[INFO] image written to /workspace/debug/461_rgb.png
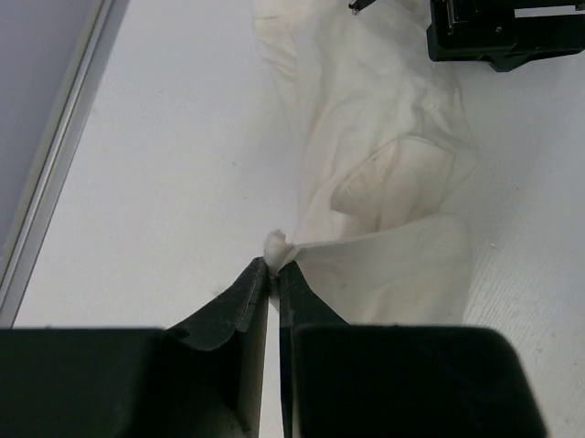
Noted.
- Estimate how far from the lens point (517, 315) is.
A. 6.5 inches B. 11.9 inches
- B.
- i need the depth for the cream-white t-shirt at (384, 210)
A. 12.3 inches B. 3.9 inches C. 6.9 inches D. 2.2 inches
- A.
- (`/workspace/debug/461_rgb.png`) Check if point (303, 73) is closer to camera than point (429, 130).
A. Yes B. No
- B.
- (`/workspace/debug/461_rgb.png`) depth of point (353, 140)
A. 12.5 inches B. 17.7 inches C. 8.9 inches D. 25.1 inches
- A.
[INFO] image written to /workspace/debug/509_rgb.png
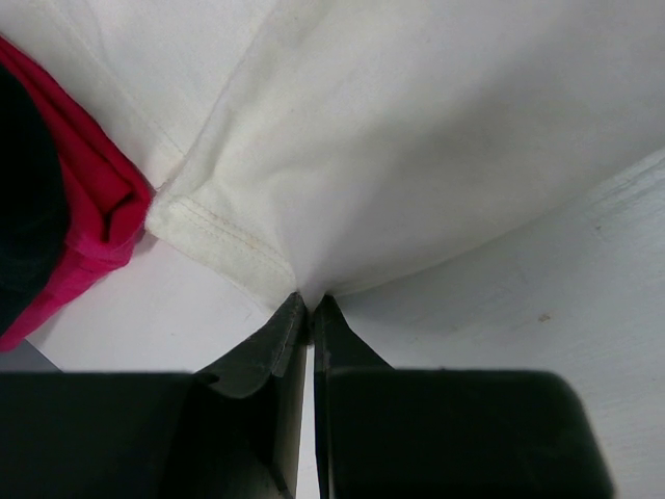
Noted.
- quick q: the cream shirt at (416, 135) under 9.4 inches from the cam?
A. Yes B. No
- A.
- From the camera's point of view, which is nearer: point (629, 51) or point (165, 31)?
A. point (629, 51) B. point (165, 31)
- A.
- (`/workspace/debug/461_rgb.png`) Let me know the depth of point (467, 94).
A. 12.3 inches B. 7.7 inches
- A.
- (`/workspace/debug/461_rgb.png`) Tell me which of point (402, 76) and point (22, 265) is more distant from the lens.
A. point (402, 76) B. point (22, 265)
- B.
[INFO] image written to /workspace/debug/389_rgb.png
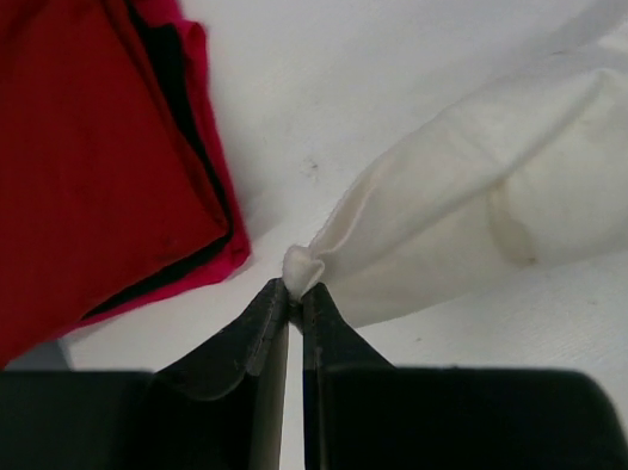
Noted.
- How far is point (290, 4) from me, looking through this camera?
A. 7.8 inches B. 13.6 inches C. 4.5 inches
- B.
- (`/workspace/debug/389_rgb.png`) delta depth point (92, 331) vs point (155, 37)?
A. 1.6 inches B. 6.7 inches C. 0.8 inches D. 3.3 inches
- D.
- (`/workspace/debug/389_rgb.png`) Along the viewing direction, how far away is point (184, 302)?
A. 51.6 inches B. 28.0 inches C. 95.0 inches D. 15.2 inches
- D.
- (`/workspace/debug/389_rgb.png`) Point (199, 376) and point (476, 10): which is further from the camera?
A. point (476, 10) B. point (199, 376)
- A.
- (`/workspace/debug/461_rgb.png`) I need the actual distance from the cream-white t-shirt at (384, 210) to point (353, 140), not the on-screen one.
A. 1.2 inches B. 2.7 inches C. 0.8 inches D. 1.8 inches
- B.
